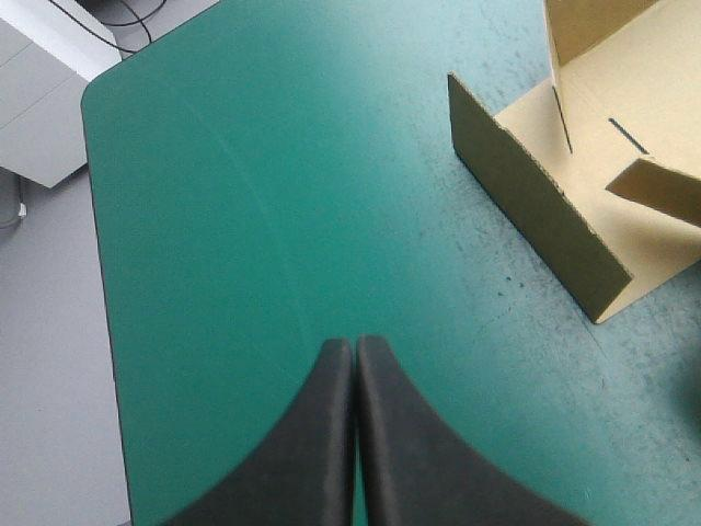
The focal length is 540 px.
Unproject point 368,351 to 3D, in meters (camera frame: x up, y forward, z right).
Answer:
(-0.023, 0.108, 0.004)

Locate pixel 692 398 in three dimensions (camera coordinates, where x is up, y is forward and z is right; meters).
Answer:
(-0.103, 0.347, 0.220)

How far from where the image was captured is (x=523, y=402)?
15.07 inches

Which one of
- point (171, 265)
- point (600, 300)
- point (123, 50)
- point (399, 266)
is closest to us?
point (600, 300)

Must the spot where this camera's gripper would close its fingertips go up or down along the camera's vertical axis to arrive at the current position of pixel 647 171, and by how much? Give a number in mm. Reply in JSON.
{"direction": "up", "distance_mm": 69}

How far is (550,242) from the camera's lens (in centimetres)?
37.3

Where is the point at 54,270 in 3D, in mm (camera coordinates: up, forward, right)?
(-117, 1875, -1000)

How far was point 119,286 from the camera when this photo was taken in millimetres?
560

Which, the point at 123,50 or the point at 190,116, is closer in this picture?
the point at 190,116

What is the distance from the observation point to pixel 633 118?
413 mm

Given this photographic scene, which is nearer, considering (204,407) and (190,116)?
(204,407)

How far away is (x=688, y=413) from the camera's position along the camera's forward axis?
0.34m

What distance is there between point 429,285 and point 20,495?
1754mm

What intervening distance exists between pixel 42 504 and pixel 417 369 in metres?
1.66

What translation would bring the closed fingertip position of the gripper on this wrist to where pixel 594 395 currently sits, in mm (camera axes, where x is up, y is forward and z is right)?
(-76, 248, 165)

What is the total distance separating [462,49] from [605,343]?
0.28 metres

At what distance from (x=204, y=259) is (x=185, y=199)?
0.239 feet

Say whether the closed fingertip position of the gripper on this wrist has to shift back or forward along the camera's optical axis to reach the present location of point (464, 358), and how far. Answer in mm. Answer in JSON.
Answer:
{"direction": "forward", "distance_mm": 287}

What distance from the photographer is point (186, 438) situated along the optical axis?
0.48 meters

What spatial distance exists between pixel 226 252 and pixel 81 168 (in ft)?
5.59

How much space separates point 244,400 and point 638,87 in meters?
0.40

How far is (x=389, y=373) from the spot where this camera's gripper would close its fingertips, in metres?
0.02

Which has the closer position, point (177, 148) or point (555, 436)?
point (555, 436)

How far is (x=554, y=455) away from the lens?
36.6 centimetres

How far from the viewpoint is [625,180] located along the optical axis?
13.55 inches

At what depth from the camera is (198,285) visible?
52.2 centimetres

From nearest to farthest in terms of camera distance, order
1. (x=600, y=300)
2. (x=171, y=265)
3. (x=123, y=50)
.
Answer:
(x=600, y=300) → (x=171, y=265) → (x=123, y=50)
